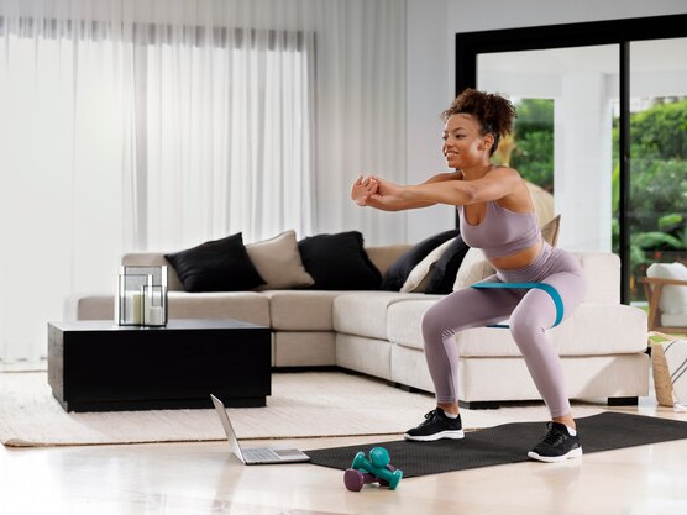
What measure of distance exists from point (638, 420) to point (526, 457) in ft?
3.54

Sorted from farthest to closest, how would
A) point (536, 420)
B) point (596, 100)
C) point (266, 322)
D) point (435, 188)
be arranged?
point (596, 100), point (266, 322), point (536, 420), point (435, 188)

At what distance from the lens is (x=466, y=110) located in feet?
12.9

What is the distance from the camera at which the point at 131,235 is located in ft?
26.6

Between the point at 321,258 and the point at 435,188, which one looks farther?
the point at 321,258

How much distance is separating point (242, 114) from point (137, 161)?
80 cm

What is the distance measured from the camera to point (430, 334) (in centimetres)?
406

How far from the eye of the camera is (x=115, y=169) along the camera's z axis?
8.11m

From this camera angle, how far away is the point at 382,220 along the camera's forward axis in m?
8.73

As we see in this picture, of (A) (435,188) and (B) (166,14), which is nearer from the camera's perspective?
(A) (435,188)

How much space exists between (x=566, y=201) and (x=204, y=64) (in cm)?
265

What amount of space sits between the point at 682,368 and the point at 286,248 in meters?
3.04

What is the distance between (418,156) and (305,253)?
1.54 metres

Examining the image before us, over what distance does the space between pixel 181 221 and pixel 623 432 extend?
4.50 metres

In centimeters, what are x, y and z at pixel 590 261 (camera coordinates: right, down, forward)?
(111, 2, 540)

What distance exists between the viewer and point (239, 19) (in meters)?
8.39

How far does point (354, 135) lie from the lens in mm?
8679

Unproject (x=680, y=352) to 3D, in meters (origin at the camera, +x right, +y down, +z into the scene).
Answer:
(1.45, 0.41, 5.16)

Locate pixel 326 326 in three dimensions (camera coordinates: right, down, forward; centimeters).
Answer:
(-9, 39, 681)

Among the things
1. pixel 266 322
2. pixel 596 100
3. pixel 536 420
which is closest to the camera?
pixel 536 420

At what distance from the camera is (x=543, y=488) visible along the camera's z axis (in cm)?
331

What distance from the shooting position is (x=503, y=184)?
3.69 metres

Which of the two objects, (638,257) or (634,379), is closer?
(634,379)
